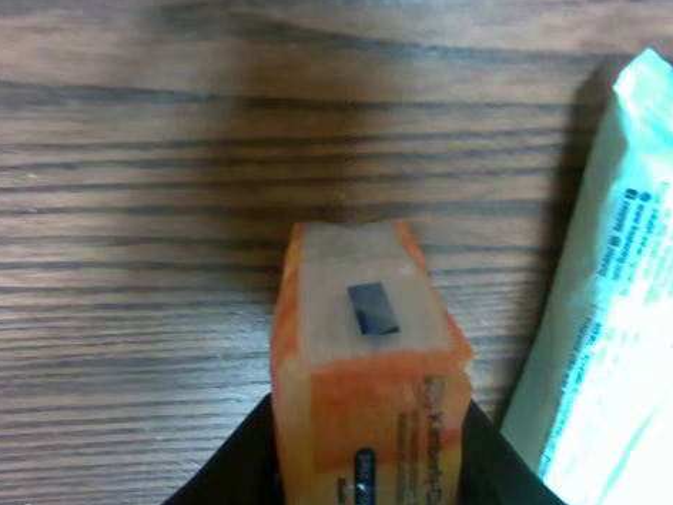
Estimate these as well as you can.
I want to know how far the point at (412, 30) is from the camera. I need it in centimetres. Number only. 8.7
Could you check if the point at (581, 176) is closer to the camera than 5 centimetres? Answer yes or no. no
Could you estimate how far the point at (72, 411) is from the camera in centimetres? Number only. 11.7
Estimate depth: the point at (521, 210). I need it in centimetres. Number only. 10.1
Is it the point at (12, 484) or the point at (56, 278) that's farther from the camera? point at (12, 484)
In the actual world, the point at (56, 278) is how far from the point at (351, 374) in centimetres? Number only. 7.7
